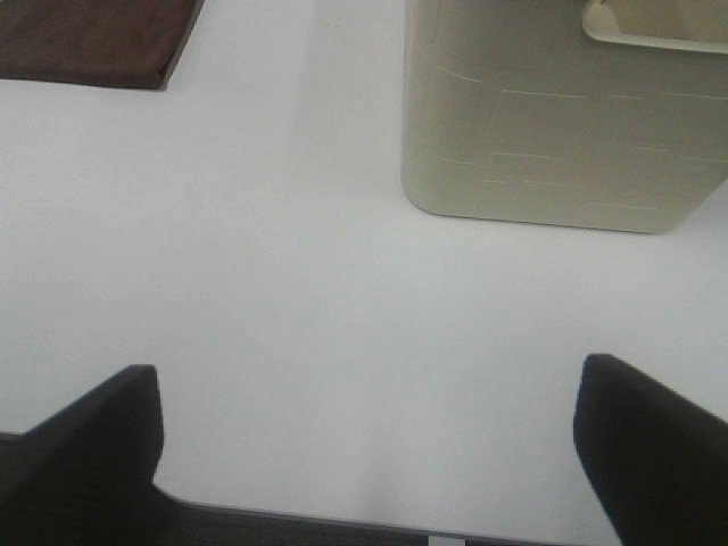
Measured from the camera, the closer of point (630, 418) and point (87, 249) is point (630, 418).
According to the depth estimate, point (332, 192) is 433 mm from the camera.
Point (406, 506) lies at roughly 312 mm from the camera.
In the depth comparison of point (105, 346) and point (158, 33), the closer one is point (105, 346).
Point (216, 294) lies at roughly 378 mm from the camera.
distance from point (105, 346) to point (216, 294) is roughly 73 mm
